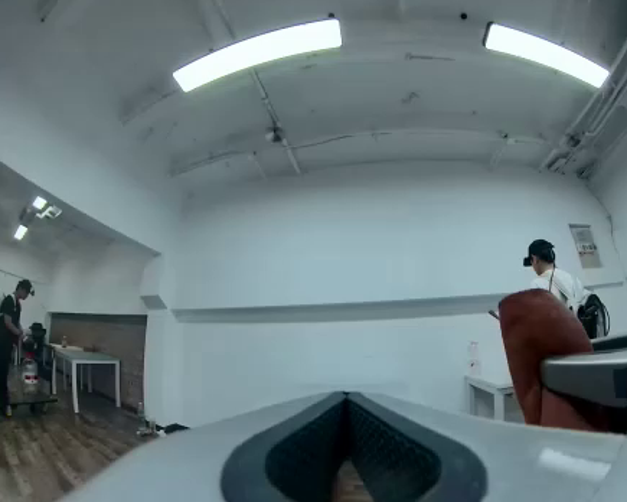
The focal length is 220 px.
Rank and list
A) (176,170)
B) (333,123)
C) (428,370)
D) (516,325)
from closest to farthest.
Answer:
(516,325), (428,370), (333,123), (176,170)

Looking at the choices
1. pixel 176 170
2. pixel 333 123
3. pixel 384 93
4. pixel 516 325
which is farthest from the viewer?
pixel 176 170

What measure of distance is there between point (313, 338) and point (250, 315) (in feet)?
2.313

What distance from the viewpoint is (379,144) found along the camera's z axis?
213.7cm

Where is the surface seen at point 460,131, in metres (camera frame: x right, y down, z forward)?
(1.377, -1.217, 1.744)

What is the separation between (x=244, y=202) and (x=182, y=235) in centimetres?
91.9

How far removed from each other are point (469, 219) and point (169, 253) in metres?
3.274

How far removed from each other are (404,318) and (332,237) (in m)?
0.993

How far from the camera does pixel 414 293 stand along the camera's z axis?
1654mm

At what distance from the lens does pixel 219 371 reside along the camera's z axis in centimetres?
196.9

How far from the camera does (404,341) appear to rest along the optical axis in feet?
5.392

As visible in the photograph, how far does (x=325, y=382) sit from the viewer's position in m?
1.676

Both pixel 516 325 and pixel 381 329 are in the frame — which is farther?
pixel 381 329

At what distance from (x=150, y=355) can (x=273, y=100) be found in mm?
2973

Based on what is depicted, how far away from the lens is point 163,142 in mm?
2248

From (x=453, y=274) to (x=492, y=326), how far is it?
0.620m

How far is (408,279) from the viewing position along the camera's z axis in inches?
67.53

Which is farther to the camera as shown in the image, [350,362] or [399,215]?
[399,215]

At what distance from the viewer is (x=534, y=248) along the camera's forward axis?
0.993 m

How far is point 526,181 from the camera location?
5.893 ft

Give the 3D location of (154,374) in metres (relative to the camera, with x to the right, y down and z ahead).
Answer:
(-1.829, 1.299, 1.960)

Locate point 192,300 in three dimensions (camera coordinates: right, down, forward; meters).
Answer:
(-1.314, 0.501, 2.188)
